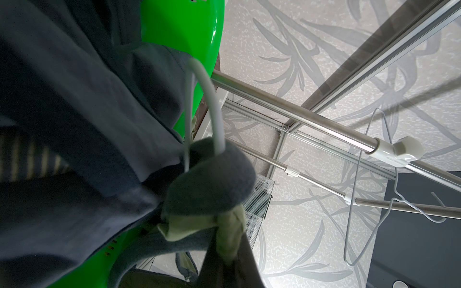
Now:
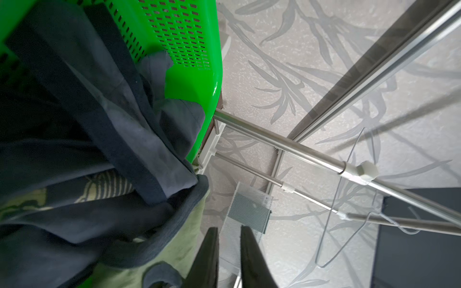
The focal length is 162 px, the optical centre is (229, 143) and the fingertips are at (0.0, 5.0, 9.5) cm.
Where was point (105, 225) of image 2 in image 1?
out of view
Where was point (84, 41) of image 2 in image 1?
out of view
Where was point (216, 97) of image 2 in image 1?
[215, 49]
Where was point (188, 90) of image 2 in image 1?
[175, 36]
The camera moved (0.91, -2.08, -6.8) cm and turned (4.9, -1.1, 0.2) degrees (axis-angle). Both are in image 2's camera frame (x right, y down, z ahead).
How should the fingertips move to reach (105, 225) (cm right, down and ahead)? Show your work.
In image 1: out of view, so can't triangulate
Depth ≈ 12.3 cm
Right of the camera ≈ -9.5 cm
Down from the camera ≈ 5.9 cm
From the fingertips = (right, down, depth) - fingertips = (-9.5, 5.9, 12.3) - (0.0, 5.0, 9.5) = (-9.5, 0.9, 2.8) cm
Between the fingers? no
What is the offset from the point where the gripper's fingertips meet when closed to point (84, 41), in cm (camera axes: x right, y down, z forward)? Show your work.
In image 1: out of view, so can't triangulate
Depth ≈ 12.5 cm
Right of the camera ≈ -11.3 cm
Down from the camera ≈ -7.4 cm
From the fingertips = (right, down, depth) - fingertips = (-11.3, -7.4, 12.5) - (0.0, 5.0, 9.5) = (-11.3, -12.4, 3.0) cm
Between the fingers? no
